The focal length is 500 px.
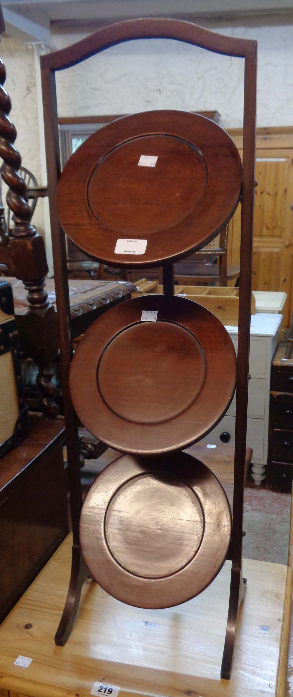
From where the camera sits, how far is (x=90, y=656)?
106cm

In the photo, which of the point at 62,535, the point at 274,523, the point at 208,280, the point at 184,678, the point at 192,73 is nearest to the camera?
the point at 184,678

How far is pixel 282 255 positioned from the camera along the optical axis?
4227mm

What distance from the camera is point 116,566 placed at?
101cm

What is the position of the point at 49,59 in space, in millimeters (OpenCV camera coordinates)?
(-186, -556, 955)

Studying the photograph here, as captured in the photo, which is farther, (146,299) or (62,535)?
(62,535)

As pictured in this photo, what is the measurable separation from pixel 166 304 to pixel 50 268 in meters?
4.20

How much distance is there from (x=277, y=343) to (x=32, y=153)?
3.15 m

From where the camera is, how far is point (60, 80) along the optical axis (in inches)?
171

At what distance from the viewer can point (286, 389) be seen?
7.45 ft

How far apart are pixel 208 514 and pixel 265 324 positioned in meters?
1.55

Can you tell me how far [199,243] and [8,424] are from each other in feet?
2.41

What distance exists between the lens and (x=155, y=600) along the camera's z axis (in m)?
0.94

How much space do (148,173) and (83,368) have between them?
40cm

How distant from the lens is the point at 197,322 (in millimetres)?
987

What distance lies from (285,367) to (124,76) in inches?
128

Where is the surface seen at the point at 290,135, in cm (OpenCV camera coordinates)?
(114, -169, 395)

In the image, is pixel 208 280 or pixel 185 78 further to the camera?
pixel 185 78

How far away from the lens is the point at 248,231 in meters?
0.91

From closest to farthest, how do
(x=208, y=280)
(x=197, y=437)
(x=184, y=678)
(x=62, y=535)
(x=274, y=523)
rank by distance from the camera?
(x=197, y=437)
(x=184, y=678)
(x=62, y=535)
(x=274, y=523)
(x=208, y=280)

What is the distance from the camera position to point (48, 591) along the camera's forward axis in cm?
124

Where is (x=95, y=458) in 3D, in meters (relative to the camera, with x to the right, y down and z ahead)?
(-0.17, 0.38, 1.71)
